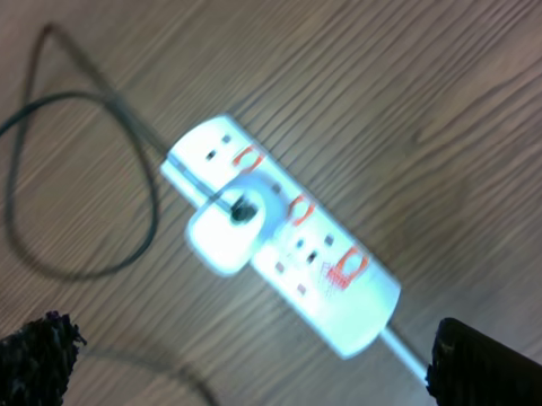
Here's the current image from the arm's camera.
(1) Tell me the distance from the viewpoint to the spot at pixel (97, 310). No need to be exact. Answer in a sentence.
Solution: It's about 13 in away.
(2) From this vantage point, how far off is the spot at pixel (159, 194)? No need to be exact. Tell me briefly.
Solution: About 12 in from the camera.
(3) Verify: the spot at pixel (481, 219) has smaller depth from the camera than the spot at pixel (55, 284).
Solution: Yes.
(4) For this image, determine the depth of the spot at pixel (293, 190). No need to be exact. Tell me briefly.
Solution: 11 in.
(5) Tell me the distance from the viewpoint to the spot at pixel (226, 289). No need to be exact. Tell me briefly.
Solution: Close to 12 in.
